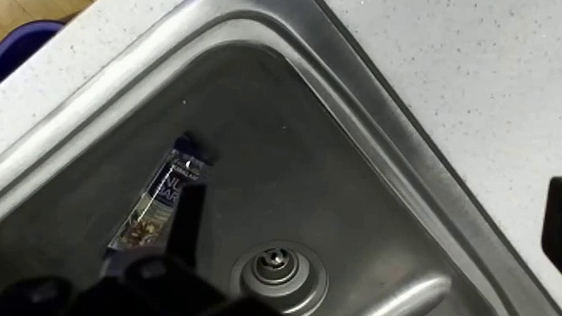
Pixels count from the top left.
[INFO] the snack at pixel (x=167, y=181) z distance from camera: 24.7 inches
[INFO] range to the point at (x=423, y=304): 27.8 inches
[INFO] range to the point at (x=301, y=14): 18.0 inches
[INFO] farther item, the point at (x=385, y=31) vs the point at (x=348, y=232): the point at (x=348, y=232)
[INFO] camera range to the point at (x=178, y=188): 24.7 inches
[INFO] viewer distance to the point at (x=268, y=139): 25.1 inches
[INFO] the point at (x=268, y=139) to the snack at pixel (x=167, y=181) straight line: 4.4 inches
